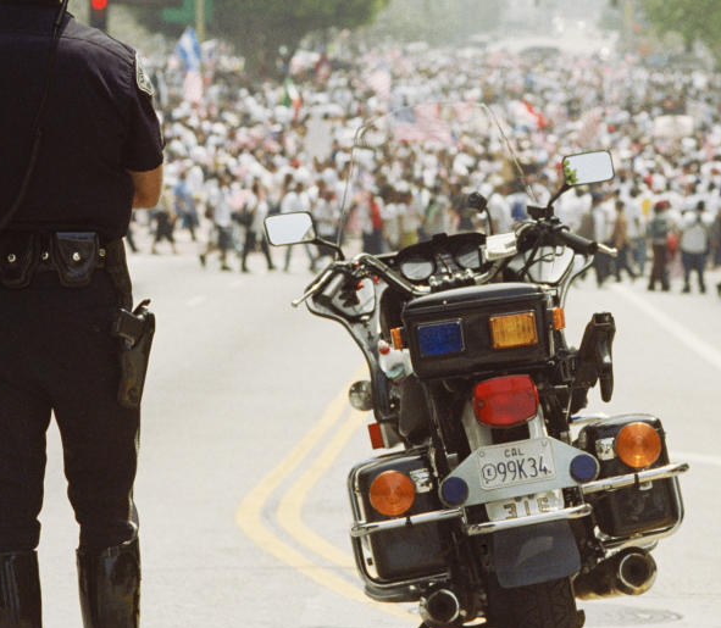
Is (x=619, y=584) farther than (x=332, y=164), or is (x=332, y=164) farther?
(x=332, y=164)

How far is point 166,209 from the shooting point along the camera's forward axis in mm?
37611

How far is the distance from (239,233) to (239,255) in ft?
9.45

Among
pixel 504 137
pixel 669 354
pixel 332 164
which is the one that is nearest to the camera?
pixel 504 137

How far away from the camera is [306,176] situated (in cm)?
3666

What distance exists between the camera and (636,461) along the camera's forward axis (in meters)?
5.56

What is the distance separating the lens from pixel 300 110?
53.7m

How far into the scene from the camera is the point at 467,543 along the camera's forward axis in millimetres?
5478

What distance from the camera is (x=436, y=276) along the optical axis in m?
5.90

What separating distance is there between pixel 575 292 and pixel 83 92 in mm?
25820

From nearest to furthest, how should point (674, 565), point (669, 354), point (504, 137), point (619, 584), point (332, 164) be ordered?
point (619, 584), point (504, 137), point (674, 565), point (669, 354), point (332, 164)

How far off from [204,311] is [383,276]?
19139mm

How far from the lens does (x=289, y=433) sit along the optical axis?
1323 cm

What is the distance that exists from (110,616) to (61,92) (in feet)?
3.77

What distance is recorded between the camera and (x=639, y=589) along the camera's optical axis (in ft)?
18.3

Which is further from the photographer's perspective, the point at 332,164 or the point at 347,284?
the point at 332,164

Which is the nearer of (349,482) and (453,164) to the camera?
(349,482)

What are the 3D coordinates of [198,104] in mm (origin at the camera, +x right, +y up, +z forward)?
(-4114, 5318, 52889)

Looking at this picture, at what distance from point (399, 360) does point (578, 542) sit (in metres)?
0.76

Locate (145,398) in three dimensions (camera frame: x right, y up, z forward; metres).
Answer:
(-1.57, -0.62, 15.37)

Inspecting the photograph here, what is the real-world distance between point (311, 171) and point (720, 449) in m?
25.1

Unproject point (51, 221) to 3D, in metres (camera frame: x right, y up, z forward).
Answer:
(-0.67, 0.20, 4.52)

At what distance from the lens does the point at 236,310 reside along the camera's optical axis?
2521 centimetres
